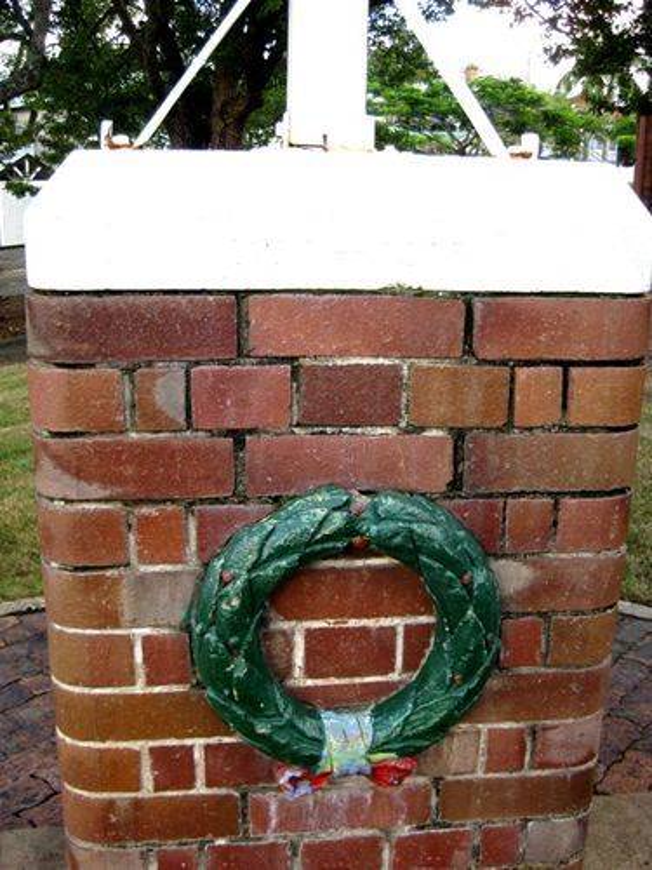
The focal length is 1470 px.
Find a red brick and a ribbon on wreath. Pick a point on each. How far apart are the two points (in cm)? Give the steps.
Red brick: at (355, 326), depth ~ 156.5 cm
Ribbon on wreath: at (345, 757), depth ~ 166.3 cm
Difference in the image plane ~ 47.9 cm
Depth difference = 166.3 - 156.5 = 9.8 cm
Total distance = sqrt(difference in the image plane**2 + depth difference**2) = sqrt(47.9**2 + 9.8**2) = 48.9 cm
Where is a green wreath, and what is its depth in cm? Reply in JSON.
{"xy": [331, 538], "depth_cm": 158.2}
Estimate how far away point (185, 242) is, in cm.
151.6
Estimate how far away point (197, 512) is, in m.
1.60
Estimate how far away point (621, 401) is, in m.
1.62
